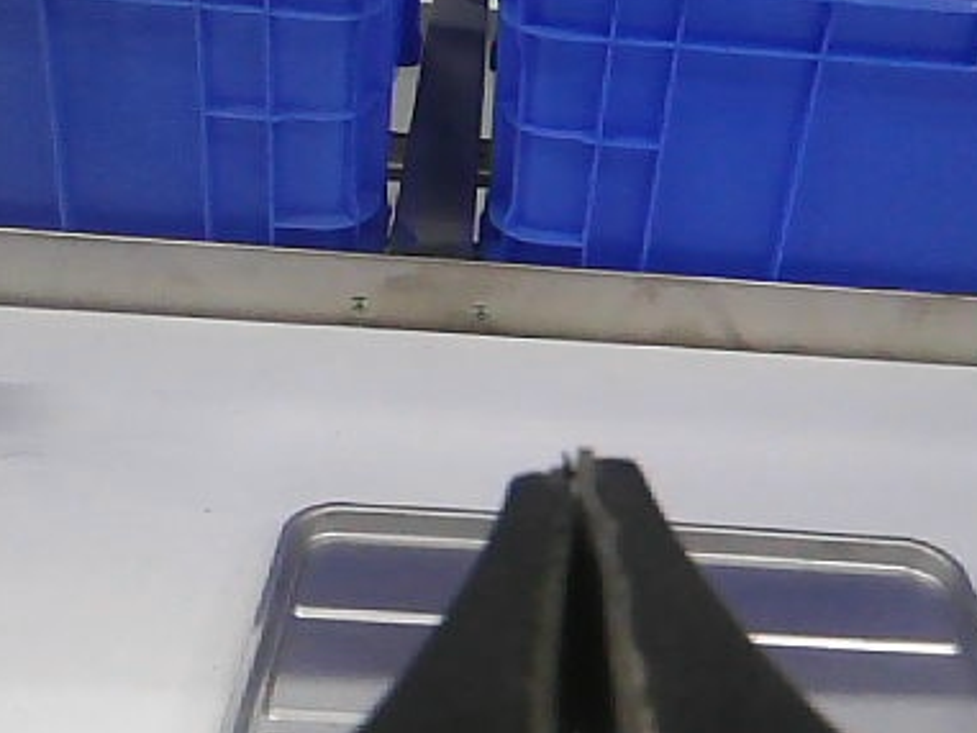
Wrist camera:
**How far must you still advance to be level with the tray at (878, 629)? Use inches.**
Approx. 10.0 inches.

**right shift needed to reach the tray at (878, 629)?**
Yes.

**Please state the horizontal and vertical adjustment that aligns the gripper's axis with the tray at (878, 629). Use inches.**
Right 4.1 inches, then down 8.2 inches.

